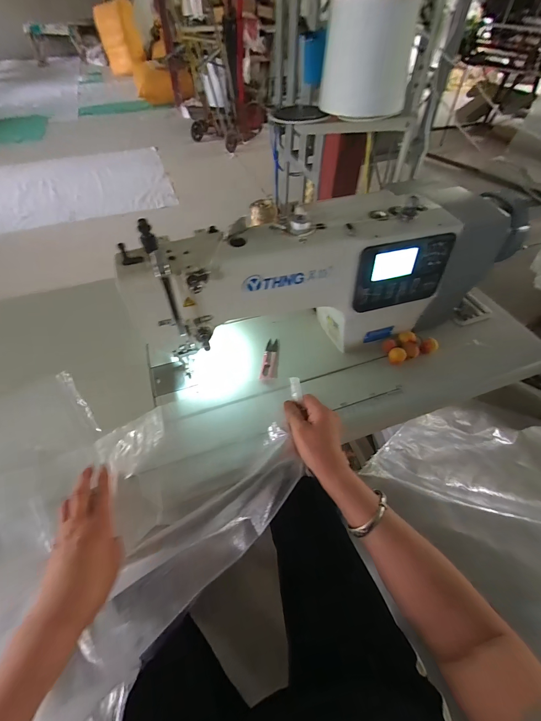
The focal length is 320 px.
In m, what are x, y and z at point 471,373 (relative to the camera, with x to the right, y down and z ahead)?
(0.410, 0.027, 0.645)

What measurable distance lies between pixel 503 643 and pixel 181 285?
0.487m

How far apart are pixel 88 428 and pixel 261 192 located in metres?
2.397

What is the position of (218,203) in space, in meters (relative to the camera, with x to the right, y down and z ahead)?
(-0.403, -1.225, 2.463)

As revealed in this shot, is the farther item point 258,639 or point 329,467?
point 258,639

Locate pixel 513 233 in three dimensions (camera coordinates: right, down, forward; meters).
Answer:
(0.380, -0.198, 0.494)

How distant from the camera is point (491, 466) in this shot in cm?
74.3

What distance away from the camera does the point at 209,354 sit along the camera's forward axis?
572 mm

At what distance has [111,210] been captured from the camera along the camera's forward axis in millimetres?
2206

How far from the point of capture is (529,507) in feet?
2.176

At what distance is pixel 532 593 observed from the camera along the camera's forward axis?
0.574 m

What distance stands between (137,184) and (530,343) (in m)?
2.658

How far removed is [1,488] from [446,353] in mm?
744

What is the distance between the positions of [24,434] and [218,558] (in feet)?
1.051

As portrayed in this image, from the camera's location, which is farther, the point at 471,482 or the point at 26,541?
the point at 471,482

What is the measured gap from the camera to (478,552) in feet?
2.042

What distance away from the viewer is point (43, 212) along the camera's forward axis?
2181mm

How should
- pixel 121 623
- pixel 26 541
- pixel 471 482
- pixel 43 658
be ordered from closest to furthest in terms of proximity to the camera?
pixel 43 658, pixel 26 541, pixel 121 623, pixel 471 482

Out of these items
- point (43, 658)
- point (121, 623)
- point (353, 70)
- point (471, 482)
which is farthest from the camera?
point (471, 482)

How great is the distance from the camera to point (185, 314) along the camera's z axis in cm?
40.4

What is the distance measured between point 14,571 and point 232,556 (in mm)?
264

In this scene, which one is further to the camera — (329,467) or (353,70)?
(353,70)

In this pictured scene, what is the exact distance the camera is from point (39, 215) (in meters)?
2.151
